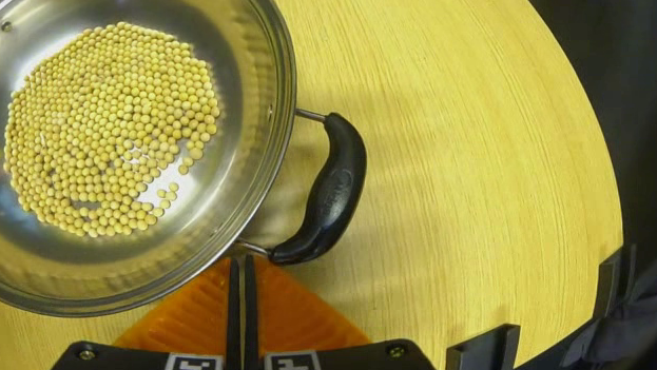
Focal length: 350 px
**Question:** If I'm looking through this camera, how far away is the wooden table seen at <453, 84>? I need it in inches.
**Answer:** 9.5

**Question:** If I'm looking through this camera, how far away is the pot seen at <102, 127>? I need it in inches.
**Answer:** 7.2

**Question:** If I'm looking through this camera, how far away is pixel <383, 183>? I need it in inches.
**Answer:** 8.5

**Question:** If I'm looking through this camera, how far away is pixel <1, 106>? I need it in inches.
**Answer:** 6.4

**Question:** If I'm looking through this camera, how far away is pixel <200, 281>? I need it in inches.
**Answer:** 4.8

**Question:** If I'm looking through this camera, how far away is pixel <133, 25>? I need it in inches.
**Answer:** 7.6

